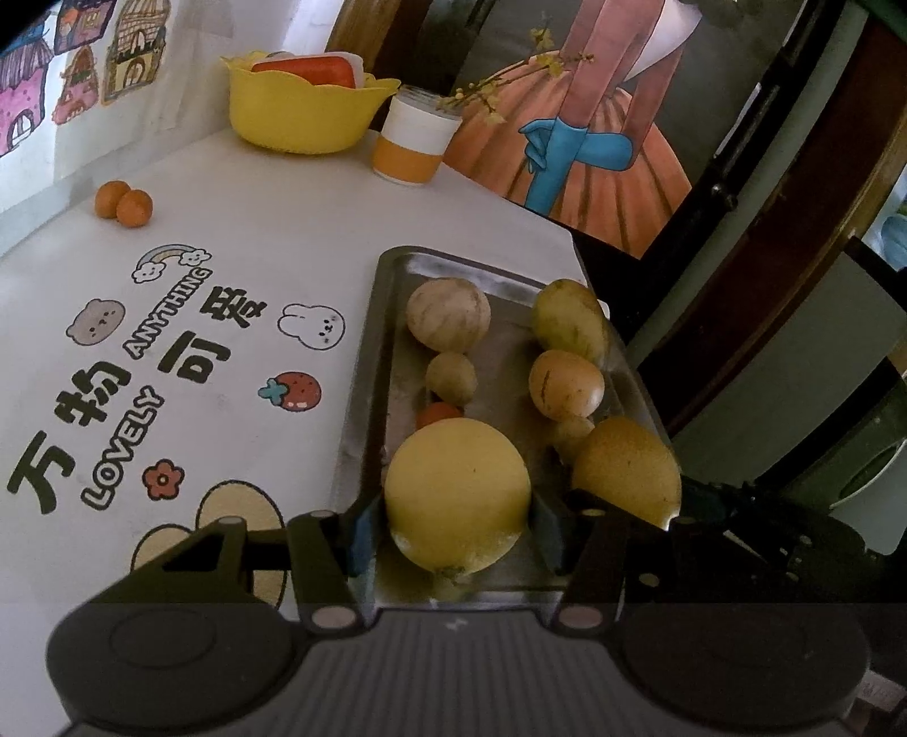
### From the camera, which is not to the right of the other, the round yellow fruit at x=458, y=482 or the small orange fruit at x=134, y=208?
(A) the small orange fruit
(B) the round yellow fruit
(A)

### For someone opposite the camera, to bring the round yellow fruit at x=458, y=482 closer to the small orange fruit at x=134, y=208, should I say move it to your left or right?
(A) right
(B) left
(A)

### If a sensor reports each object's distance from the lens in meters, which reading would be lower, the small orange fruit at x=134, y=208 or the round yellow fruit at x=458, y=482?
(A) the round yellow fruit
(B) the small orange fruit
(A)

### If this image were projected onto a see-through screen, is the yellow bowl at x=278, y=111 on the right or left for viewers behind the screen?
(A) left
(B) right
(B)

